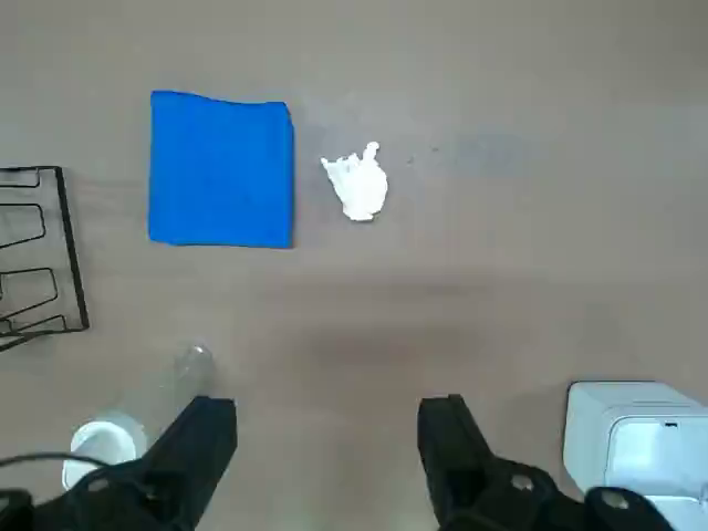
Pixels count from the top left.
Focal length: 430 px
Give an estimate of the distance between the point at x=141, y=101 and the used tissue @ x=356, y=183. In meters, please. Use a full sentence. -> The Euclidean distance from the point at x=141, y=101 to the used tissue @ x=356, y=183 measures 0.304 m.
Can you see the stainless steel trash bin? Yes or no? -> no
Point to the white cap, then give the depth in meters. -> x=112, y=437, 0.397 m
